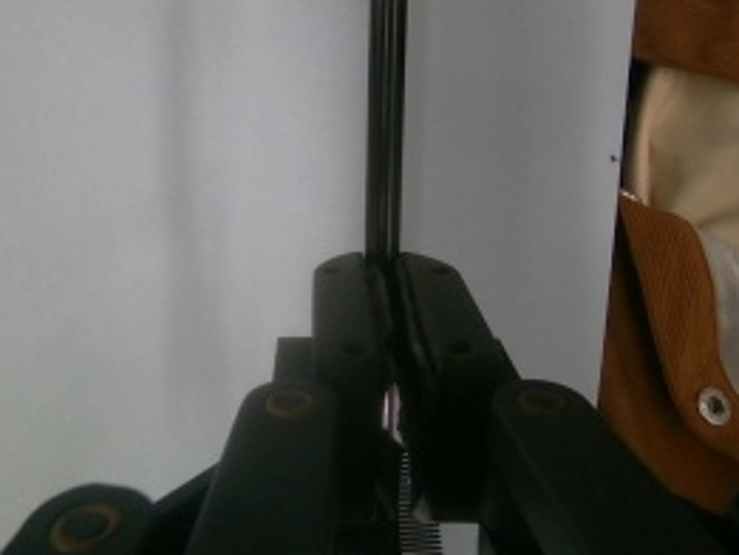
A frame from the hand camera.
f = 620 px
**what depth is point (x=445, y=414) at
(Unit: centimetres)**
7.9

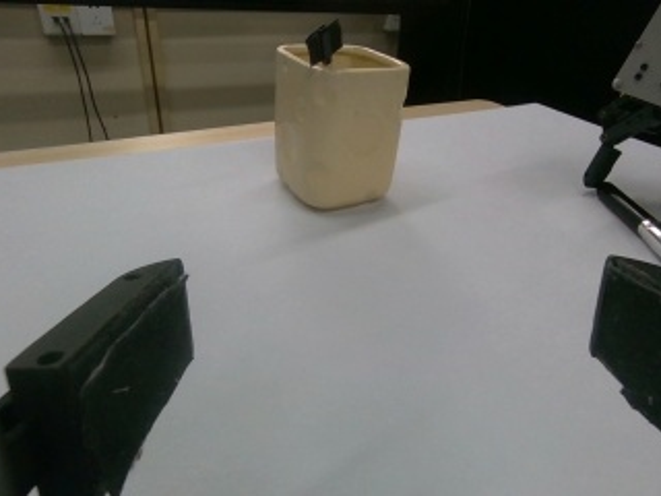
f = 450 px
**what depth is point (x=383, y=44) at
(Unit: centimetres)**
178.8

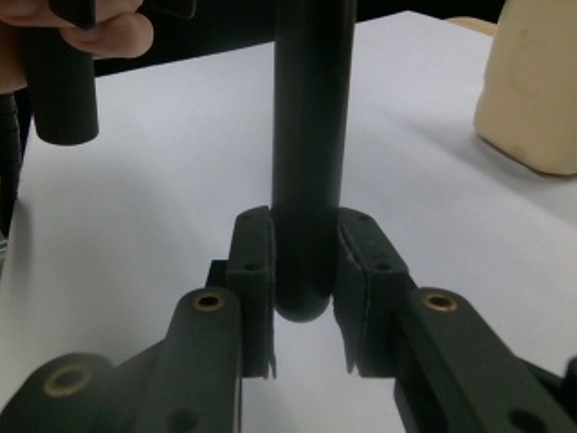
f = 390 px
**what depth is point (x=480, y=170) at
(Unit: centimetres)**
26.7

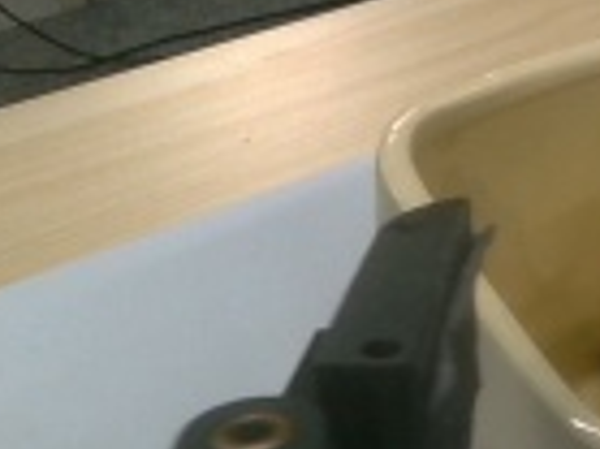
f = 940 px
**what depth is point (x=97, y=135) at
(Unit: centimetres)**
35.2

